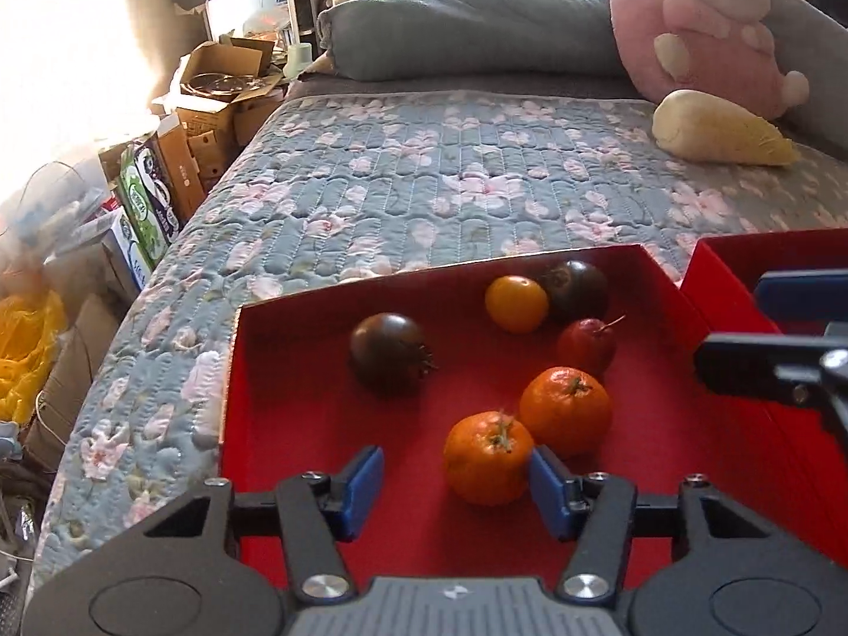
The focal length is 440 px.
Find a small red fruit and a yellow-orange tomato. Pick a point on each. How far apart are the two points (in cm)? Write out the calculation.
Small red fruit: at (586, 346), depth ≈ 20.7 cm
Yellow-orange tomato: at (516, 303), depth ≈ 22.7 cm
Offset in the image plane ≈ 3.9 cm
Depth offset = 22.7 - 20.7 = 2.0 cm
Distance = √(offset in the image plane² + depth offset²) = √(3.9² + 2.0²) = 4.4 cm
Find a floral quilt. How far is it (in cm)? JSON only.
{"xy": [457, 177], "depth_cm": 36.0}
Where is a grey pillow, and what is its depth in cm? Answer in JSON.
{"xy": [469, 35], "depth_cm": 52.5}
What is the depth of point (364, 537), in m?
0.167
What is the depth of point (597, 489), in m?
0.103
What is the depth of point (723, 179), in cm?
37.7
